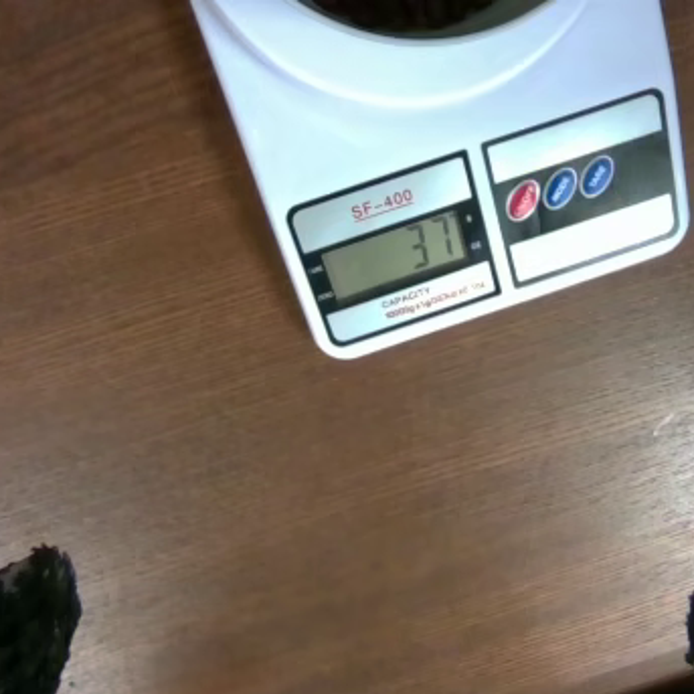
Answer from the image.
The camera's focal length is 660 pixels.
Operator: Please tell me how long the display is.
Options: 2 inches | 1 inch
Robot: 2 inches
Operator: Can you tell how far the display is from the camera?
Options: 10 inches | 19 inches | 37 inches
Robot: 10 inches
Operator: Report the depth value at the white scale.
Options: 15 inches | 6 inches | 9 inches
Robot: 9 inches
